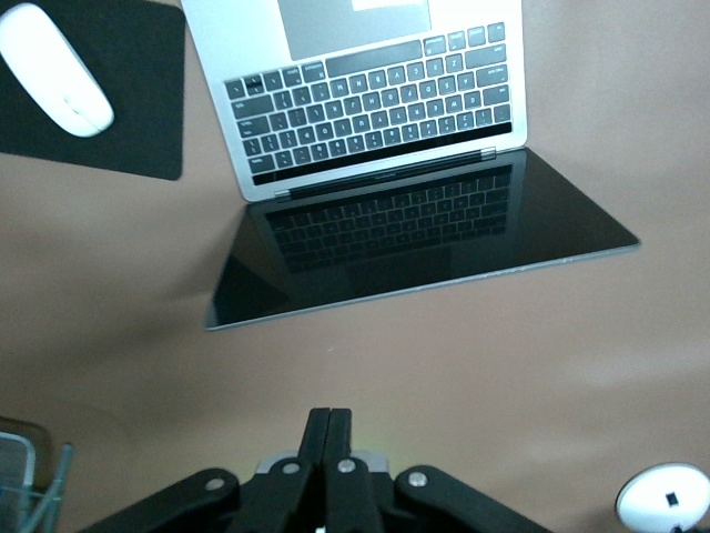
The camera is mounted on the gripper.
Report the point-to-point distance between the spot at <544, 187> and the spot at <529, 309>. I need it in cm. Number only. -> 20.1
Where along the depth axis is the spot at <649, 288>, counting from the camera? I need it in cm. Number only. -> 51.9
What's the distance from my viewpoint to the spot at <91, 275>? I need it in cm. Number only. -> 48.8
